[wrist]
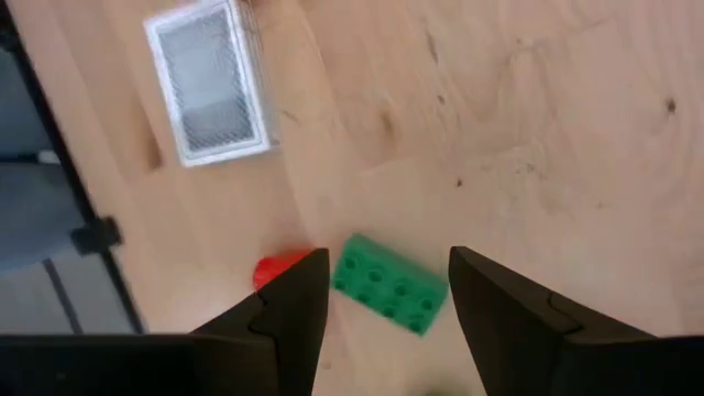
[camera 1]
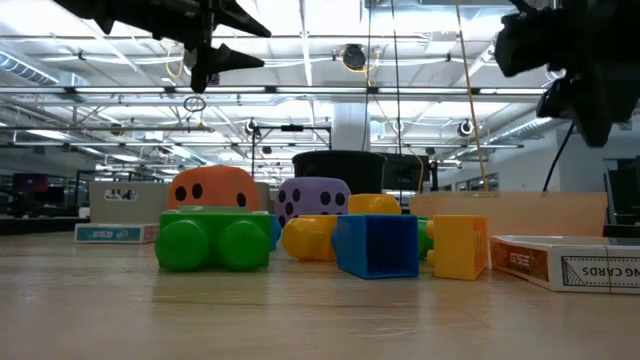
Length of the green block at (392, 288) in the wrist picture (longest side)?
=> approx. 63 millimetres
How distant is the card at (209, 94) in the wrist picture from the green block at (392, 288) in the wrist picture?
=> approx. 158 millimetres
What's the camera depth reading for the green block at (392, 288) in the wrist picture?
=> approx. 205 millimetres
